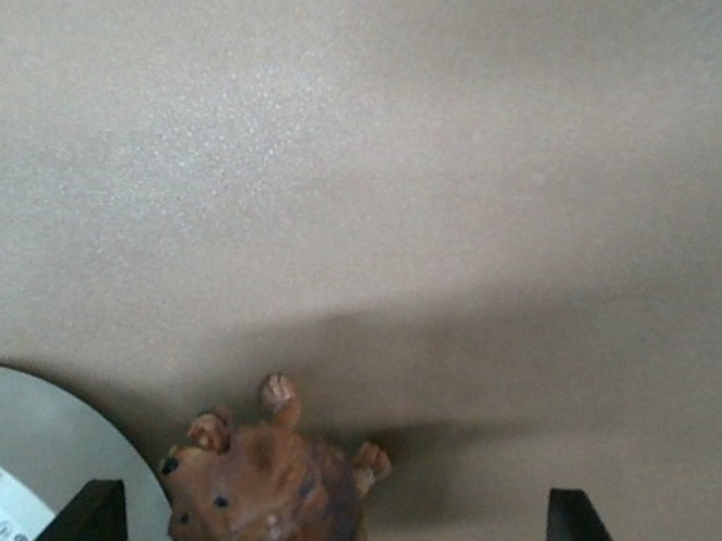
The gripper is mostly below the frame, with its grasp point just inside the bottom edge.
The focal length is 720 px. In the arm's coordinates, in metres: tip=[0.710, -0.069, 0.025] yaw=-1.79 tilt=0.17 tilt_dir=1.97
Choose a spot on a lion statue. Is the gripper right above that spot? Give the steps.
Lion statue: at (270, 527)
Going straight down, the gripper lands at: (337, 529)
Gap right in the picture ≈ -0.004 m
Gap up in the picture ≈ 0.023 m
Picture right, in the arm's axes = (cos(yaw), sin(yaw)) = (cos(-1.79), sin(-1.79)) = (-0.217, -0.976)
Picture up, in the arm's axes = (-sin(yaw), cos(yaw)) = (0.976, -0.217)
Move = gap right · picture right + gap up · picture up = -0.004 · (-0.217, -0.976) + 0.023 · (0.976, -0.217) = (0.023, -0.001) m
New position = tip + move = (0.710, -0.069) + (0.023, -0.001) = (0.733, -0.070) m
Distance to move = √(0.023² + (-0.001)²) = 0.023 m
Lined up (within 0.02 m)? 0.023 ≥ 0.02, so no
